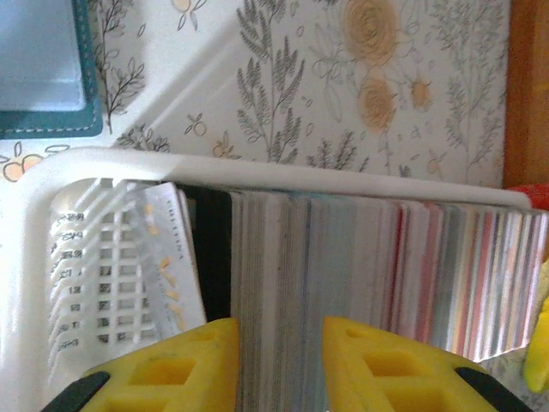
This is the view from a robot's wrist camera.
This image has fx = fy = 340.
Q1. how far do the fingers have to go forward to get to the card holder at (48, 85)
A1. about 5.1 cm

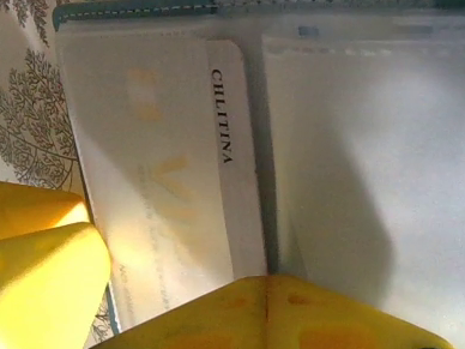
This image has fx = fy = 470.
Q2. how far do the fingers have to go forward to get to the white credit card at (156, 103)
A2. about 2.4 cm

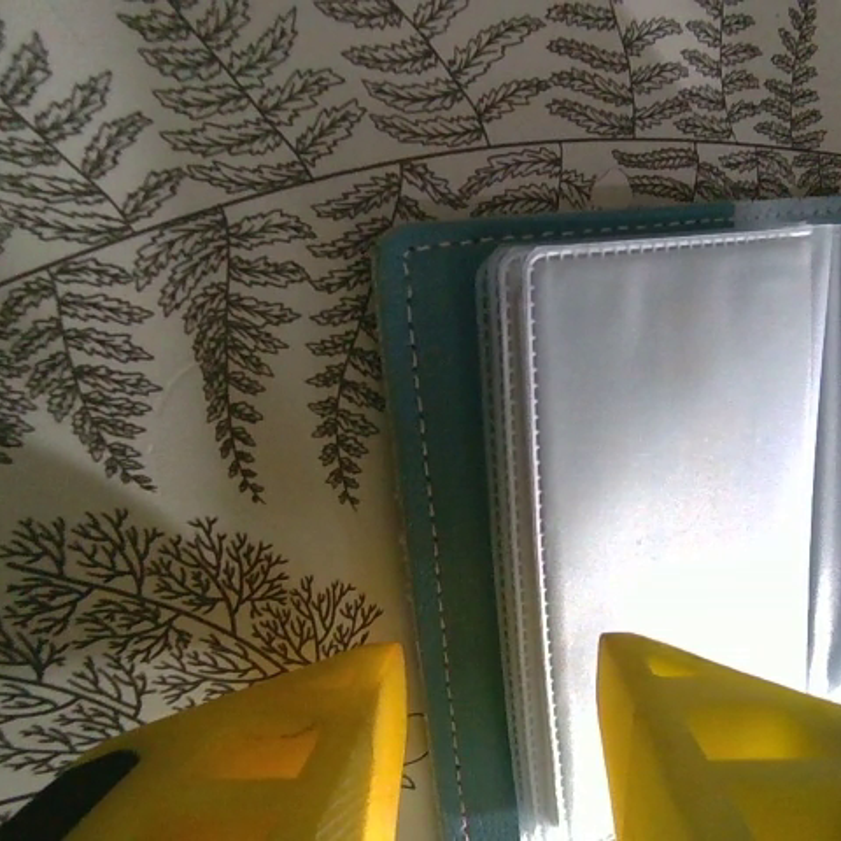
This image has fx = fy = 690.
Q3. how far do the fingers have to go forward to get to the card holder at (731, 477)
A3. about 2.6 cm

